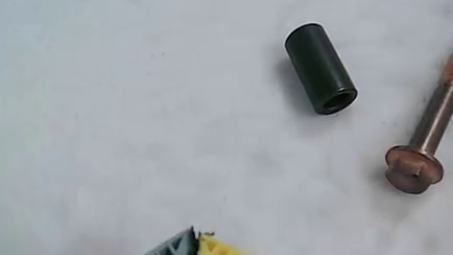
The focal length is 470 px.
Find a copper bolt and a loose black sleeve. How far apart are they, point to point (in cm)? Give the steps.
Copper bolt: at (434, 116), depth ≈ 17.8 cm
Loose black sleeve: at (319, 70), depth ≈ 18.7 cm
Difference across the image ≈ 4.6 cm
Depth difference = 18.7 - 17.8 = 0.9 cm
Straight-line distance = √(difference across the image² + depth difference²) = √(4.6² + 0.9²) = 4.7 cm
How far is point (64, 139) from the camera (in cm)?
20.7
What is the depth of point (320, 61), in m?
0.188
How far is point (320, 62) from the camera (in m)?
0.188
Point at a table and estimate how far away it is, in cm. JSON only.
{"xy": [49, 59], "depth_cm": 22.8}
